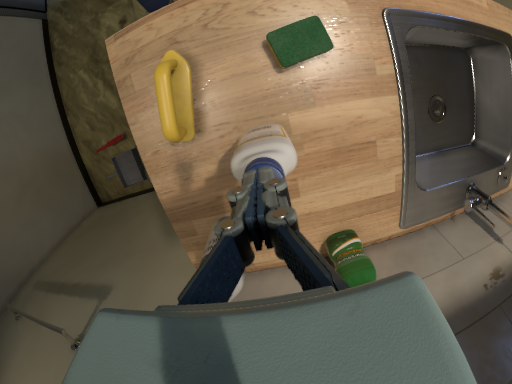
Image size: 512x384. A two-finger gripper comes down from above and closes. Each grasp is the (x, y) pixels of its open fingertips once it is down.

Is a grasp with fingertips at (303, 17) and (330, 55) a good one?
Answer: Yes

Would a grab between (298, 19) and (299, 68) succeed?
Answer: Yes

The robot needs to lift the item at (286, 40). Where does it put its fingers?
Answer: [[286, 22], [309, 65]]

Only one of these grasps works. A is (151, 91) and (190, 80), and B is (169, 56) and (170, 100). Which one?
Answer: A

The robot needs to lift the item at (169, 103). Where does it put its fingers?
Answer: [[152, 104], [195, 121]]

